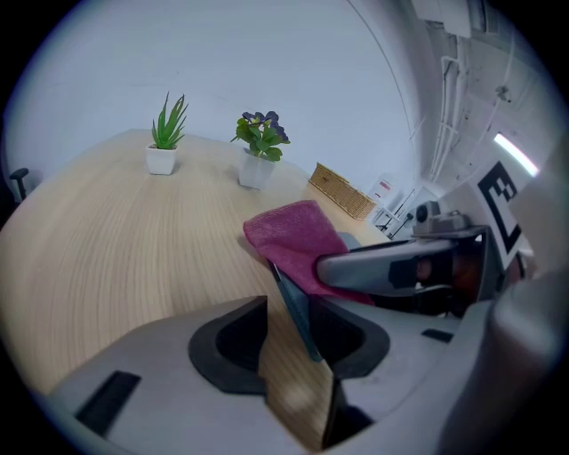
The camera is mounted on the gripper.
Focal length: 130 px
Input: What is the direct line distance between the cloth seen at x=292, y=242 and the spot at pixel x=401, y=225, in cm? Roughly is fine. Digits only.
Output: 445
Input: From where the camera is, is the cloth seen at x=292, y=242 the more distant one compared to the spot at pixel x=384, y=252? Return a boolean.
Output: True
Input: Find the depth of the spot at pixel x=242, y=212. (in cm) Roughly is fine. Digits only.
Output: 20
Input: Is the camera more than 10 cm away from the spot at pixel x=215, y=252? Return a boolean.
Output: True
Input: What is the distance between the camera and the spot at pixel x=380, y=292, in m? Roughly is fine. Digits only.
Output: 0.08
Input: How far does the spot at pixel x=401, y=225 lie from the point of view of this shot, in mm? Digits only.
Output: 3104
